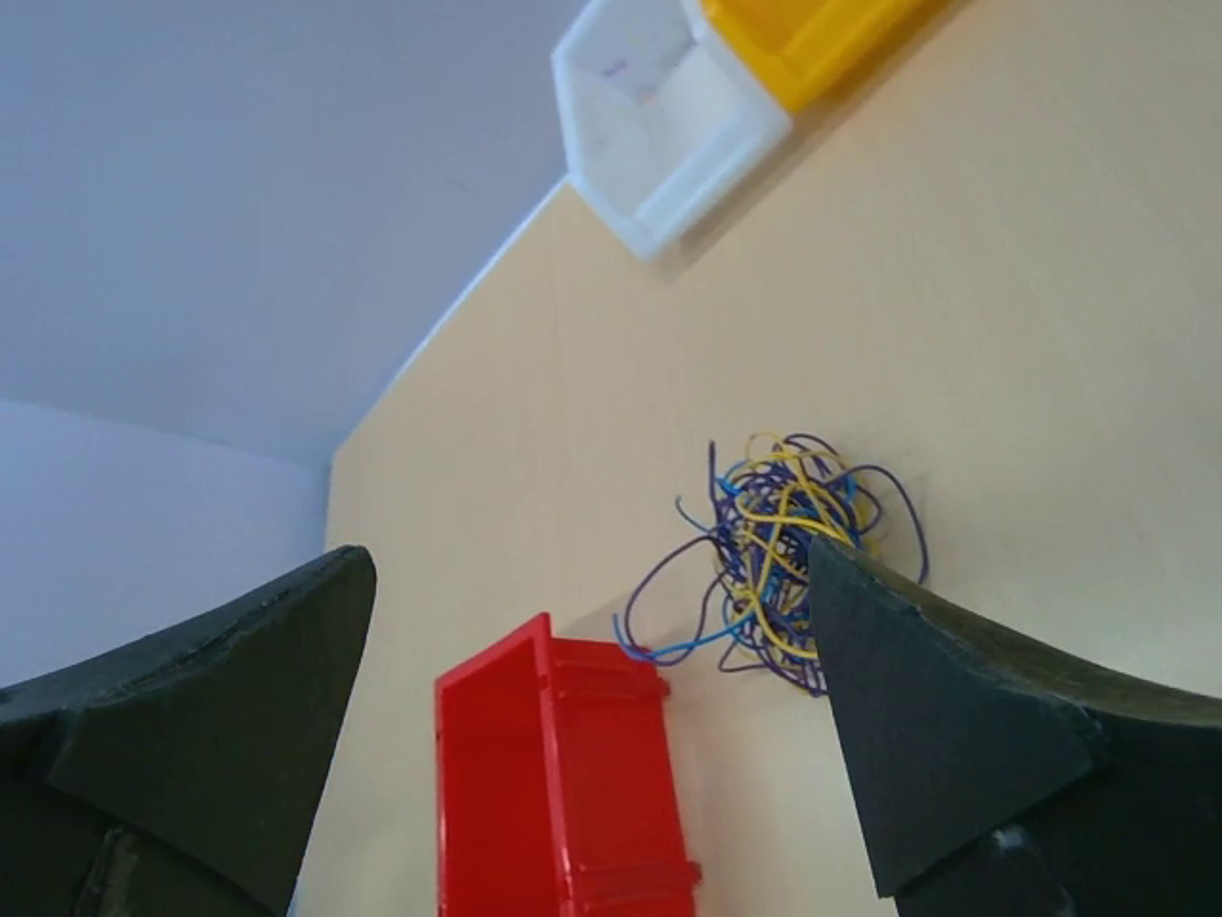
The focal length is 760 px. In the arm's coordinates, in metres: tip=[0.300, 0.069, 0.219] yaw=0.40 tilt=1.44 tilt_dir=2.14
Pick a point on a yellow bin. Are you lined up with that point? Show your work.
Yellow bin: at (799, 46)
Going straight down, the gripper lands at: (1060, 679)
Gap right in the image ≈ -0.016 m
Gap up in the image ≈ 0.307 m
Image right, in the arm's axes = (cos(yaw), sin(yaw)) = (cos(0.40), sin(0.40)) = (0.921, 0.389)
Image up, in the arm's axes = (-sin(yaw), cos(yaw)) = (-0.389, 0.921)
Move = gap right × image right + gap up × image up = -0.016 × (0.921, 0.389) + 0.307 × (-0.389, 0.921) = (-0.134, 0.277) m
Goal = tip + move = (0.300, 0.069) + (-0.134, 0.277) = (0.166, 0.346) m
Distance to move = √((-0.134)² + 0.277²) = 0.308 m
Lined up (within 0.02 m)? 0.308 ≥ 0.02, so no
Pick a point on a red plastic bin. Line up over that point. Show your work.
Red plastic bin: at (558, 812)
Going straight down, the gripper lands at: (1060, 679)
Gap right in the image ≈ -0.188 m
Gap up in the image ≈ -0.036 m
Image right, in the arm's axes = (cos(yaw), sin(yaw)) = (cos(0.40), sin(0.40)) = (0.921, 0.389)
Image up, in the arm's axes = (-sin(yaw), cos(yaw)) = (-0.389, 0.921)
Move = gap right × image right + gap up × image up = -0.188 × (0.921, 0.389) + (-0.036) × (-0.389, 0.921) = (-0.159, -0.106) m
Goal = tip + move = (0.300, 0.069) + (-0.159, -0.106) = (0.141, -0.037) m
Distance to move = √((-0.159)² + (-0.106)²) = 0.191 m
Lined up already (within 0.02 m)? 0.191 ≥ 0.02, so no
